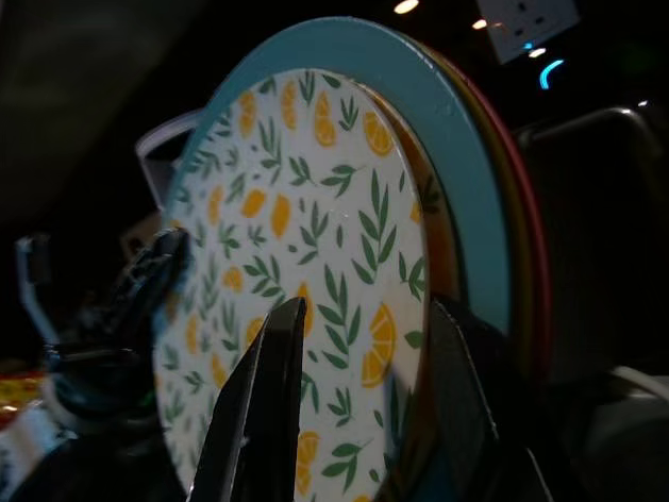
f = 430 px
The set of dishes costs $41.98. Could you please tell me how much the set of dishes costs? $41.98
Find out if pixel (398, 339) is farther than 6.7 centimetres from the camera Yes
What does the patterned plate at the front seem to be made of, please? It seems to be made of a smooth, glossy material such as ceramic or melamine.
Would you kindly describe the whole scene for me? A stack of round plates stands tilted in a dimly lit space, with dark gripper fingers reaching in from the bottom edge. The front plate is white with orange citrus slices and green leaves, and behind it are plates with blue and red rims. The background is mostly dark, with a wall socket near the top right and a few small bright lights.
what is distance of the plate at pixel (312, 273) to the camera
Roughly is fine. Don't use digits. Sixteen centimetres
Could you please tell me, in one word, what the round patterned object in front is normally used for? Eating
